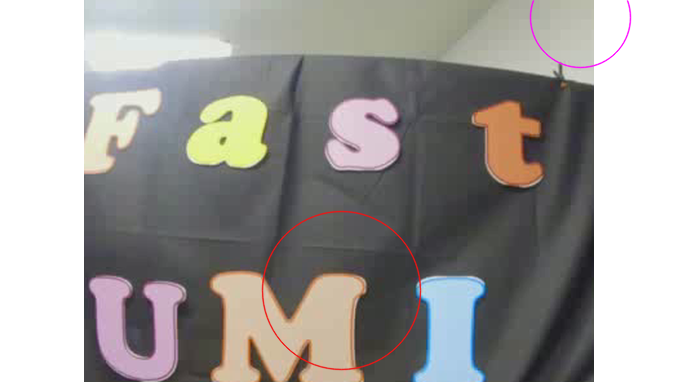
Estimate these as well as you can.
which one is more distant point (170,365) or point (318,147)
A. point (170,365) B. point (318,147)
B. point (318,147)
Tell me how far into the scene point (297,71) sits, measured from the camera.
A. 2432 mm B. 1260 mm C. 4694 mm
B. 1260 mm
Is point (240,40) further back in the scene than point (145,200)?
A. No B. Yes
B. Yes
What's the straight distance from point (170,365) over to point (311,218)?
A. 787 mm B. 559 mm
B. 559 mm
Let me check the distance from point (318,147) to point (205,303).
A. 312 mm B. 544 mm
B. 544 mm
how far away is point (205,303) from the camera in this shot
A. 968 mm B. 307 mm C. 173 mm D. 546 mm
A. 968 mm
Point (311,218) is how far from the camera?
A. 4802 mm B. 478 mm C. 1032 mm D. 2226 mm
C. 1032 mm
